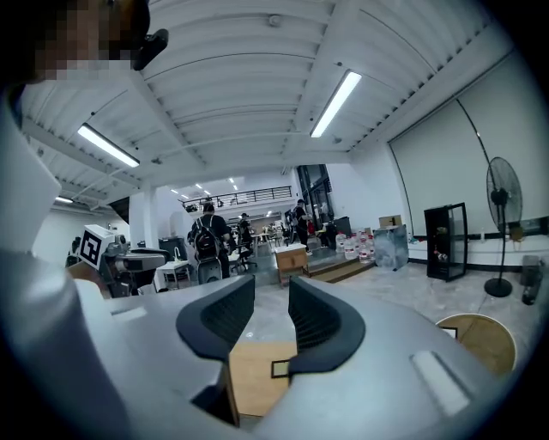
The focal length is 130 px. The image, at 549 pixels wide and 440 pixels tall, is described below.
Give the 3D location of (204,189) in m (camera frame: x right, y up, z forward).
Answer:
(-3.066, 1.166, 5.249)

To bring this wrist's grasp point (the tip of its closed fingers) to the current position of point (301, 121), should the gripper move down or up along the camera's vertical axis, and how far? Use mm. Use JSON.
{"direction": "up", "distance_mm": 1599}

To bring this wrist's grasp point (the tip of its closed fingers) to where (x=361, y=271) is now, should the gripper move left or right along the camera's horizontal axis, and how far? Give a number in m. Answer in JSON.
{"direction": "right", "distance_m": 1.854}

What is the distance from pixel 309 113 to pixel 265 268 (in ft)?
10.66

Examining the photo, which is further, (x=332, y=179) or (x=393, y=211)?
(x=332, y=179)

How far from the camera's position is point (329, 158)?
3.21 metres

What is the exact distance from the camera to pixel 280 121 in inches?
75.92

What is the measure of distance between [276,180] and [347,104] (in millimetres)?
4240

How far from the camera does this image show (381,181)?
2.52m

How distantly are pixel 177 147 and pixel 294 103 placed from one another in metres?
1.98

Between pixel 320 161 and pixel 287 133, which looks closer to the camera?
pixel 287 133

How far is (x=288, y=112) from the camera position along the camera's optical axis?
173.1 centimetres

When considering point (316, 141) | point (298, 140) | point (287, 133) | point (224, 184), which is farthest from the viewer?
point (224, 184)

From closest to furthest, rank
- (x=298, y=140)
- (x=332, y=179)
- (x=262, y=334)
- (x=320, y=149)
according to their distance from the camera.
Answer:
(x=262, y=334) → (x=298, y=140) → (x=320, y=149) → (x=332, y=179)

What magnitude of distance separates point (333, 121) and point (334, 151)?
1327 millimetres

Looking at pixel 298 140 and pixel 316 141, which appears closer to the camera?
pixel 298 140

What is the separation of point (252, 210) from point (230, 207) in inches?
38.47

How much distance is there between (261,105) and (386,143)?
277.0cm

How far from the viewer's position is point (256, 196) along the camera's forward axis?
216.65 inches

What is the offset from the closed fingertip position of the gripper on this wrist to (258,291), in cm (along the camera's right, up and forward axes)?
(-31.5, -150.0, 232.4)

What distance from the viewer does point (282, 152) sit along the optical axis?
9.538ft

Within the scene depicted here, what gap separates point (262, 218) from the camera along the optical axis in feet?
18.10

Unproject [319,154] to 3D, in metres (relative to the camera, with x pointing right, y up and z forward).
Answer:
(1.201, 1.640, 3.156)

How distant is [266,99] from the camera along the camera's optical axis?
4.686 feet

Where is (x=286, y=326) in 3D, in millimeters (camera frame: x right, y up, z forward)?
(147, -1386, 1327)

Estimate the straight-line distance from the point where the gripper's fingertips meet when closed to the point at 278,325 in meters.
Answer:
1.86

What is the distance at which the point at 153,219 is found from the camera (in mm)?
2524
